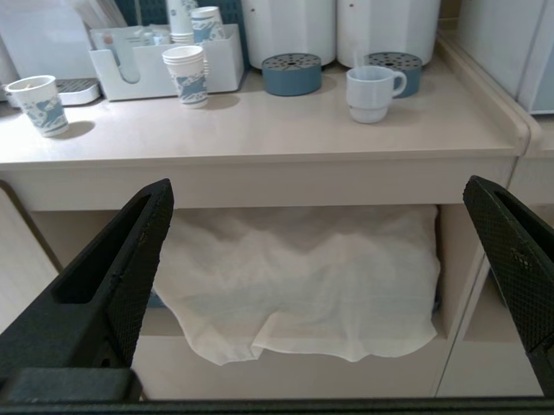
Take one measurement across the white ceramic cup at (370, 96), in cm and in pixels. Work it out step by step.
True size ≈ 9.6 cm
Endpoints: (363, 123), (379, 66)
Size in the image = sqrt((379 - 363)^2 + (123 - 66)^2) = 59 px
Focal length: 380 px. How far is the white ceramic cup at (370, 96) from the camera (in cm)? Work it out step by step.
Depth = focal length * true size / size in the image = 380 * 9.6 / 59 = 61.8 cm
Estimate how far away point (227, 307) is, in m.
0.902
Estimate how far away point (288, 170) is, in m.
0.581
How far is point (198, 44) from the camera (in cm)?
72.4
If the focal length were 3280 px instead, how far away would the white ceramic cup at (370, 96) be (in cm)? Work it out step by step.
Depth = focal length * true size / size in the image = 3280 * 9.6 / 59 = 533.7 cm
